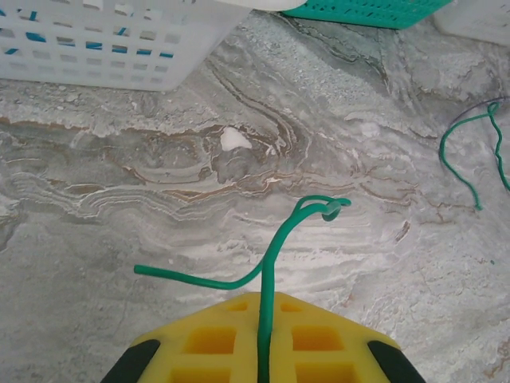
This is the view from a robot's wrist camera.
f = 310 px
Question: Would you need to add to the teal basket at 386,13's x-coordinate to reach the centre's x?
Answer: no

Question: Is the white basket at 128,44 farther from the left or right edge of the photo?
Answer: right

